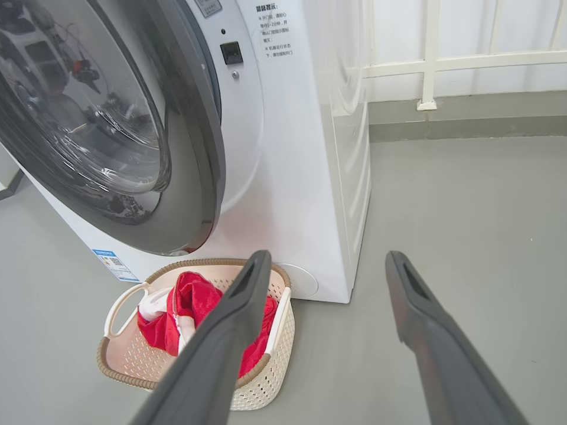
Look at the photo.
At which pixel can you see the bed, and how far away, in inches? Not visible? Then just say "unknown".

unknown

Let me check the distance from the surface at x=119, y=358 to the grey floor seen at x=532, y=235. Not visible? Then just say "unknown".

35.3 in

